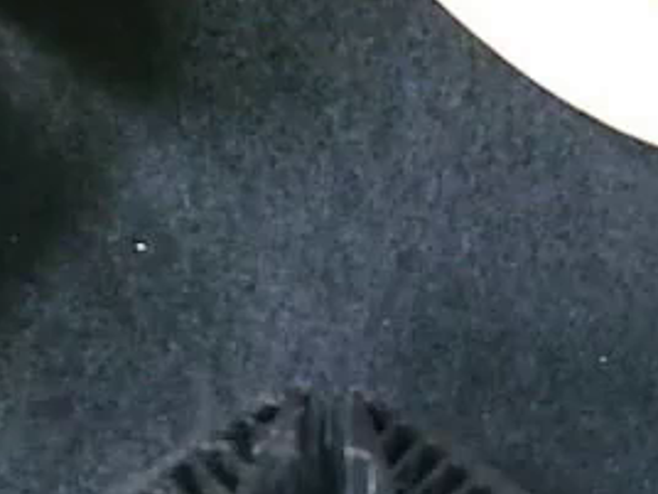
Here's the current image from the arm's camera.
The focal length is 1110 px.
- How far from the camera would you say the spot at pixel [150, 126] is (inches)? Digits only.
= 5.7
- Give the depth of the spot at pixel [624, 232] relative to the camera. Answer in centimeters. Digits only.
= 13.1
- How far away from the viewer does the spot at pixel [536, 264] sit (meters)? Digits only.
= 0.132
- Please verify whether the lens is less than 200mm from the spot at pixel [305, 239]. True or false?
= True.
